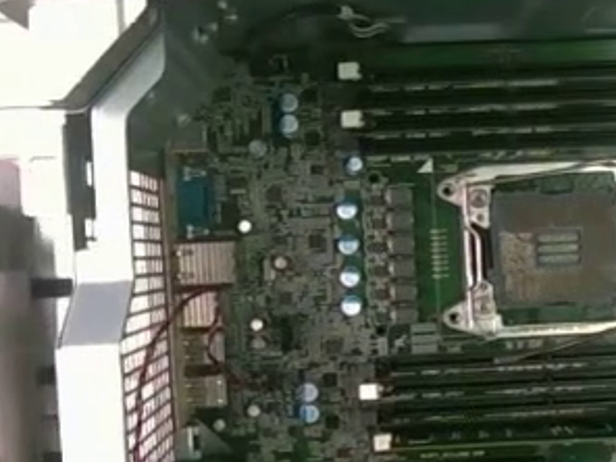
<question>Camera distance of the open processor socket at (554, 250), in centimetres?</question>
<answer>It's 34.7 cm away.</answer>
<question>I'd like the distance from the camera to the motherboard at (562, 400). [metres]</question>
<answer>Looks like 0.345 m.</answer>
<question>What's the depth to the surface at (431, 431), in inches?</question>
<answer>13.6 in.</answer>
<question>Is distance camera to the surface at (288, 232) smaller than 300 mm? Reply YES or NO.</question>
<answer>NO.</answer>
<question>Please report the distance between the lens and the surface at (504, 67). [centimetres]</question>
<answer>Somewhere near 35.2 cm.</answer>
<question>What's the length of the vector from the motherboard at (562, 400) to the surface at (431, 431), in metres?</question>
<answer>Roughly 0.059 m.</answer>
